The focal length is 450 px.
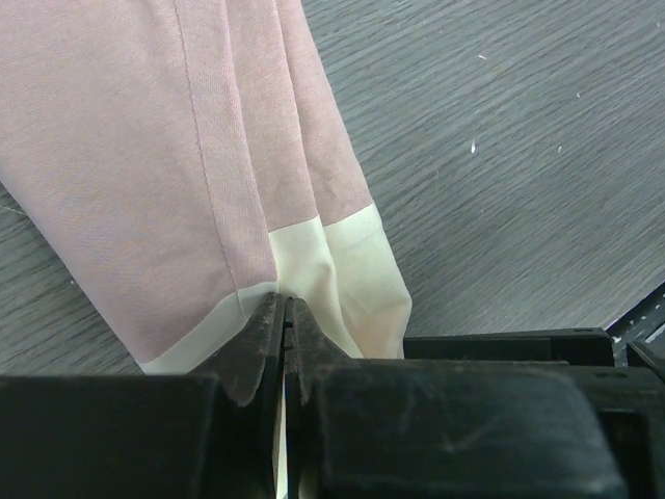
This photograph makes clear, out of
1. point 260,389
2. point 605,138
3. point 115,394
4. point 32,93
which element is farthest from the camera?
point 605,138

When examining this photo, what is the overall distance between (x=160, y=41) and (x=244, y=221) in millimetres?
55

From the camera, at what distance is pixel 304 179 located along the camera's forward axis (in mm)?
145

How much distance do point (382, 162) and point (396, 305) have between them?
2.07 inches

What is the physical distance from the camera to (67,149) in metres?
0.11

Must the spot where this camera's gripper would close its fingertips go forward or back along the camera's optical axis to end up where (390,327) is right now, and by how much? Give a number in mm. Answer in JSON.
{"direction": "forward", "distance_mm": 22}

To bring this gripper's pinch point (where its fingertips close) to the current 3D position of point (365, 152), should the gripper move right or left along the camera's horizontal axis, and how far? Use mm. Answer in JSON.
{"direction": "right", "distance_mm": 28}

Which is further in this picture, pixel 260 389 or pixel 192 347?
pixel 192 347

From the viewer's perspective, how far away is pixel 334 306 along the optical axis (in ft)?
0.51

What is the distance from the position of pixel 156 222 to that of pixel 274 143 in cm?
4.3

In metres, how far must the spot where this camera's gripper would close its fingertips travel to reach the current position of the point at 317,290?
0.01

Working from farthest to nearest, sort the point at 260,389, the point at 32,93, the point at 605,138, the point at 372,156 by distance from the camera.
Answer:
the point at 605,138, the point at 372,156, the point at 32,93, the point at 260,389

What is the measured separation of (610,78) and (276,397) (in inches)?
8.27

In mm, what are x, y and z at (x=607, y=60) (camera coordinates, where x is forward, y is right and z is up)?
(206, 119, 82)

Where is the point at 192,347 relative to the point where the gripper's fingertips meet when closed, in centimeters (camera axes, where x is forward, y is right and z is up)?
(-1.0, -2.7, -1.2)

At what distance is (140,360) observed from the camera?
0.13 metres

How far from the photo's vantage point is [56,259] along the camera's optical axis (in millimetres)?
116

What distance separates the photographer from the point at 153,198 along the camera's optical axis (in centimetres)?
12.4

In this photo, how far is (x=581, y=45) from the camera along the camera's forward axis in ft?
0.65

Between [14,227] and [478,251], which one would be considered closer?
[14,227]

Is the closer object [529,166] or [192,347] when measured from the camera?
[192,347]

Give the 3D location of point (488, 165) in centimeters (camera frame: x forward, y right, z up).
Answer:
(18.5, 6.2, 3.3)

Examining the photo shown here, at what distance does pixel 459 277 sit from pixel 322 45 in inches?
4.16

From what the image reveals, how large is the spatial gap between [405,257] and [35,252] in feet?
0.41

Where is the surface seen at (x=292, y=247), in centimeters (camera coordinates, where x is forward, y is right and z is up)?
(14.7, -1.3, 0.1)

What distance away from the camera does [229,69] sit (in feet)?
0.42

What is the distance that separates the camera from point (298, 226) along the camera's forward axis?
146 mm
